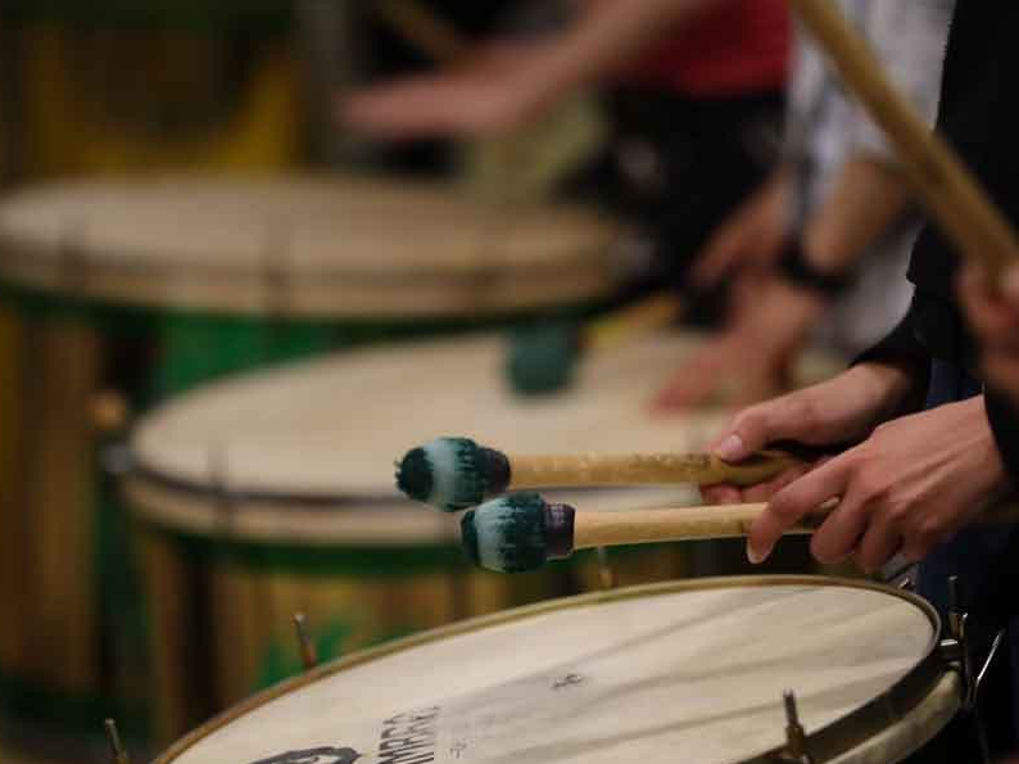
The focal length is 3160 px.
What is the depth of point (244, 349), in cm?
304.3
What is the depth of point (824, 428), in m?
1.851
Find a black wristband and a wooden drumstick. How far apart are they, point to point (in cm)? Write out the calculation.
Black wristband: at (811, 275), depth ≈ 263.7 cm
Wooden drumstick: at (590, 529), depth ≈ 178.0 cm
Gap in the image plane ≈ 26.6 cm
Depth gap = 263.7 - 178.0 = 85.7 cm
Distance = √(gap in the image plane² + depth gap²) = √(26.6² + 85.7²) = 89.7 cm
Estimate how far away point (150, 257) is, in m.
3.061
